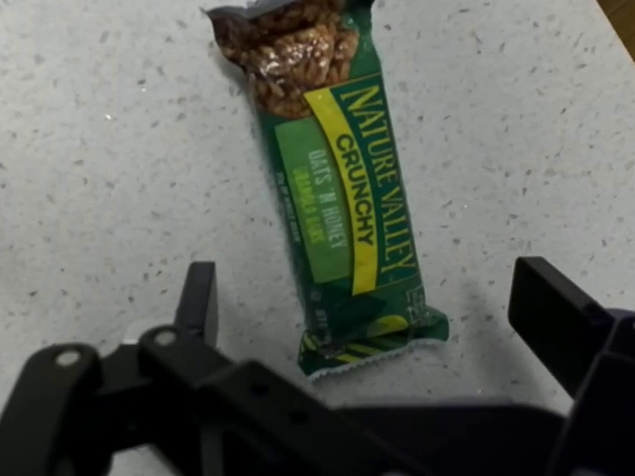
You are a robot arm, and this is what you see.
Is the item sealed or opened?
It looks sealed.
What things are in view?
A Nature Valley granola bar package, a speckled light surface and black gripper fingers.
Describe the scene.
A green Nature Valley Crunchy Oats 'n Honey package lies face up on a pale speckled surface. Black gripper fingers reach in from the lower left and right, on either side of it but not closed on it.
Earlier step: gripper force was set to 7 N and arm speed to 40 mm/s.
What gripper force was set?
7 N
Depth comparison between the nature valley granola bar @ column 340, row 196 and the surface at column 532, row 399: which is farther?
Ranking the nature valley granola bar @ column 340, row 196 and the surface at column 532, row 399 by depth, the farther comes out as the surface at column 532, row 399.
